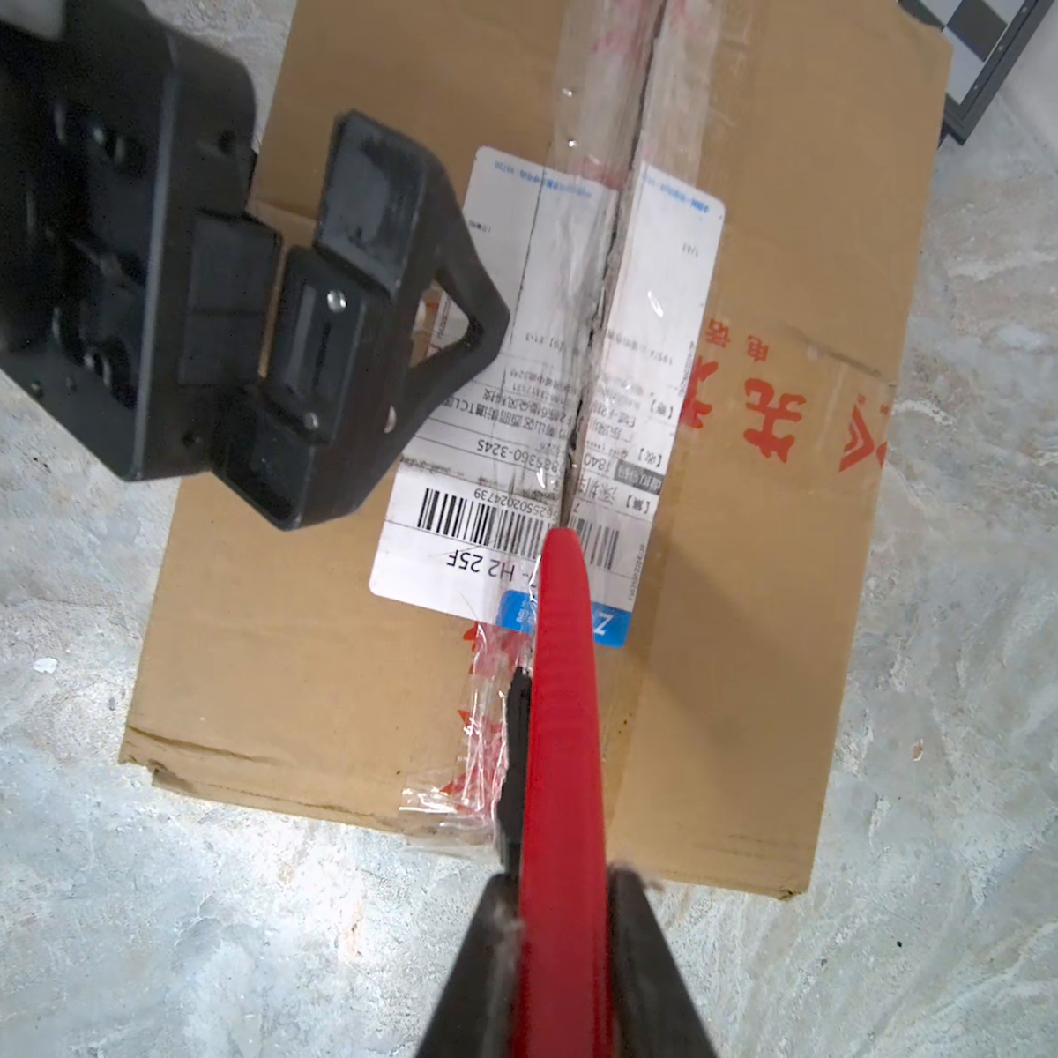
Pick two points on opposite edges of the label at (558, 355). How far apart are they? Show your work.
Real size ≈ 12.3 cm
Edge pixels: (494, 623), (599, 185)
Size in pixels = √((599 − 494)² + (623 − 185)²) = 450 px
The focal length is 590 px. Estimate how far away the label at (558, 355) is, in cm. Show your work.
Distance = focal length × real size ÷ size in pixels = 590 × 12.3 ÷ 450 = 16.1 cm
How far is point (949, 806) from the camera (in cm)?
34.0
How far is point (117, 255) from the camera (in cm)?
9.3
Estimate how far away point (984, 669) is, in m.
0.347
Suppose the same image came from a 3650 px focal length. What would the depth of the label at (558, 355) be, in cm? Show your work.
Distance = focal length × real size ÷ size in pixels = 3650 × 12.3 ÷ 450 = 99.8 cm
